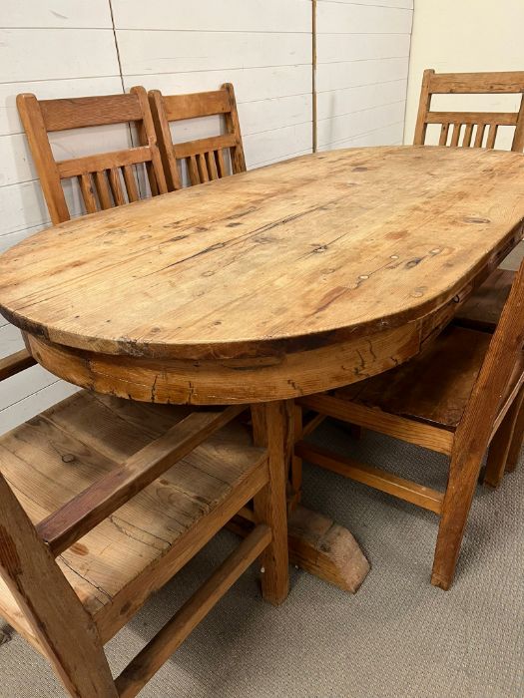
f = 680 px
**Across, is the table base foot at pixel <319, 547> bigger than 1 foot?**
Nope.

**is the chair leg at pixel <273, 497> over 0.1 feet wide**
Yep.

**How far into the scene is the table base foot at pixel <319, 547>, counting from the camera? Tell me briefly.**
5.1 feet.

